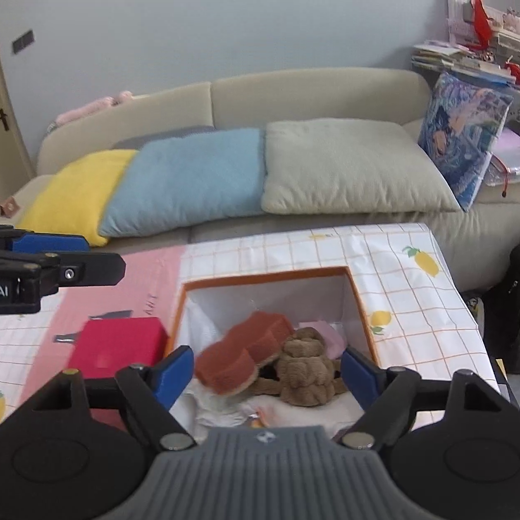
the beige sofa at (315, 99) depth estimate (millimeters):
1105
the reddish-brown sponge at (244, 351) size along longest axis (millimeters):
121
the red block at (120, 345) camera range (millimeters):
321
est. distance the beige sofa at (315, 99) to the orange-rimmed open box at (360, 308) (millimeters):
1091
